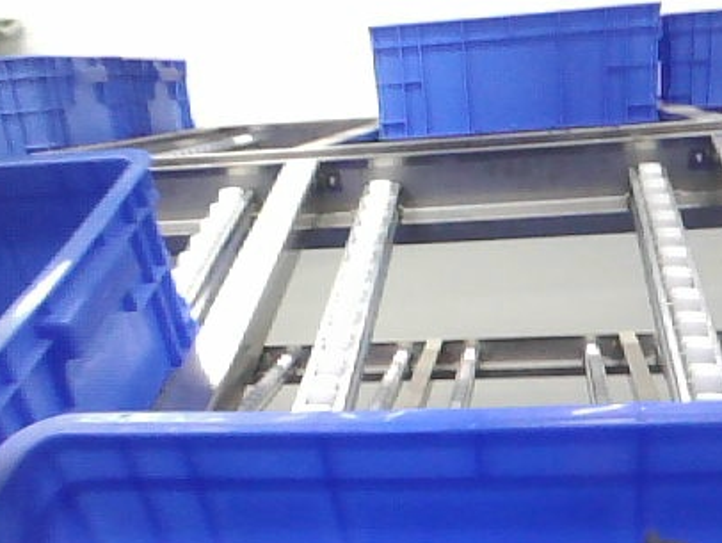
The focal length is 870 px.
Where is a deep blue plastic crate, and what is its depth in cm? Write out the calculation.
Pixel: (564, 68)
Edges: (378, 85), (655, 62)
Apparent size = √((655 − 378)² + (85 − 62)²) = 278 px
Physical size ≈ 42.0 cm
Depth = focal length × physical size ÷ apparent size = 870 × 42.0 ÷ 278 = 131.4 cm
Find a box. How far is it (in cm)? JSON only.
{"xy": [477, 534], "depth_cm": 41.3}
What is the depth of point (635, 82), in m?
1.329
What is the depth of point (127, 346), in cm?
62.1
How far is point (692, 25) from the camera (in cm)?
161.4
